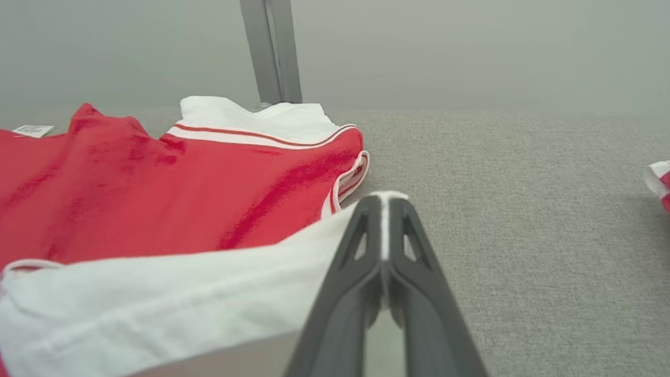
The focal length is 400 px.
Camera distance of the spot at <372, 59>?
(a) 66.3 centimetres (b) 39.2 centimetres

(a)

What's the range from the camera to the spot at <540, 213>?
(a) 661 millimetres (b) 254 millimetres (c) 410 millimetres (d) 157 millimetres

(b)

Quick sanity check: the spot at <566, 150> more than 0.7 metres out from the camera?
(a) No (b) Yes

(a)

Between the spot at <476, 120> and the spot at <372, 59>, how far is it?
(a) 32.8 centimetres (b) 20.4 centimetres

(a)

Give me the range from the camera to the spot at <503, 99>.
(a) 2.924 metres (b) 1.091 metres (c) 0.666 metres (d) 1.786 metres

(c)

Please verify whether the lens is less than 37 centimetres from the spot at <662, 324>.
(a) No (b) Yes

(b)

